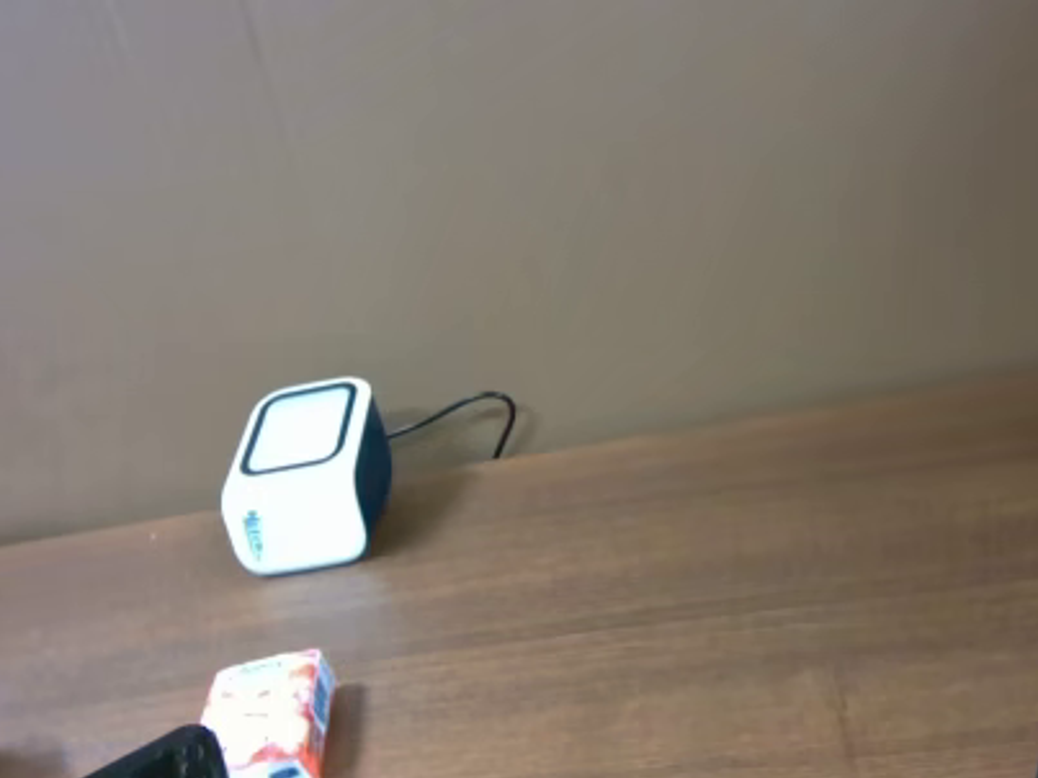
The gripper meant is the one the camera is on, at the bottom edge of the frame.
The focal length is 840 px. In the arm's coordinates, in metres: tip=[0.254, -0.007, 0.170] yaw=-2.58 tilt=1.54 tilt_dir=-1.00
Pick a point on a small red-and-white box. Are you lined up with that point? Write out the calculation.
Small red-and-white box: pixel (269, 694)
Going straight down, the gripper lands: below the picture
Gap right in the picture ≈ -0.199 m
Gap up in the picture ≈ 0.223 m
Picture right, in the arm's axes = (cos(yaw), sin(yaw)) = (cos(-2.58), sin(-2.58)) = (-0.846, -0.533)
Picture up, in the arm's axes = (-sin(yaw), cos(yaw)) = (0.533, -0.846)
Move = gap right · picture right + gap up · picture up = -0.199 · (-0.846, -0.533) + 0.223 · (0.533, -0.846) = (0.287, -0.083) m
Goal = tip + move = (0.254, -0.007) + (0.287, -0.083) = (0.541, -0.090) m
Distance to move = √(0.287² + (-0.083)²) = 0.299 m
Lined up (within 0.02 m)? 0.299 ≥ 0.02, so no
